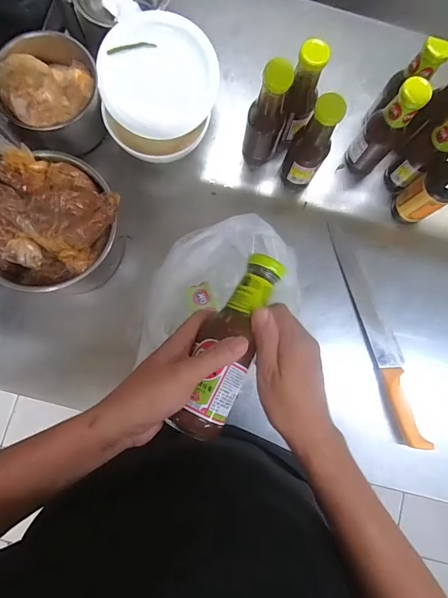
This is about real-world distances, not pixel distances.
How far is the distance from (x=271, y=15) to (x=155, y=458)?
76.4cm

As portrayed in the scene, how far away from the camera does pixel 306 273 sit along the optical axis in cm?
65.9

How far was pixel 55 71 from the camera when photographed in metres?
0.59

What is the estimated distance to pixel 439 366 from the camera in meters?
0.65

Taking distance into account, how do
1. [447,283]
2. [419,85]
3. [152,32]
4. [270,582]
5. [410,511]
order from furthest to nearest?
[410,511] → [447,283] → [152,32] → [419,85] → [270,582]

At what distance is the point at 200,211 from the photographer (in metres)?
0.67

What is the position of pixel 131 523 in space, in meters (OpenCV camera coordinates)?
(-0.085, 0.205, 0.340)

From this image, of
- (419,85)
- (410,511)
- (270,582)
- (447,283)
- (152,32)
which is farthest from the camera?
(410,511)

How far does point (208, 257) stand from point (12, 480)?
329 millimetres

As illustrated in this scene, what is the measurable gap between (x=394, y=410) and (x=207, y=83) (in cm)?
61.5

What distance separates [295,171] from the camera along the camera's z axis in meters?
0.62

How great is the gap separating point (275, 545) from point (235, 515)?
44mm

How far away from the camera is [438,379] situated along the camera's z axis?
0.65 metres

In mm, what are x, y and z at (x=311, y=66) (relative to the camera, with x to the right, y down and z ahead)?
(117, -312, 500)

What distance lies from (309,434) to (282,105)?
0.45m

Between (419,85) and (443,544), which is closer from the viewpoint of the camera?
(419,85)

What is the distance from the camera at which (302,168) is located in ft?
2.00

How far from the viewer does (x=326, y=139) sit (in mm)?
549

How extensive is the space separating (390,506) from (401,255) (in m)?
1.18

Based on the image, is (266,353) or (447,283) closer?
(266,353)

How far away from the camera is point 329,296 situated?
0.66m

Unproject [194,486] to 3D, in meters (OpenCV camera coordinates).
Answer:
(-0.030, 0.190, 0.377)

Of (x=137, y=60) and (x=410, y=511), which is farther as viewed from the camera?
(x=410, y=511)
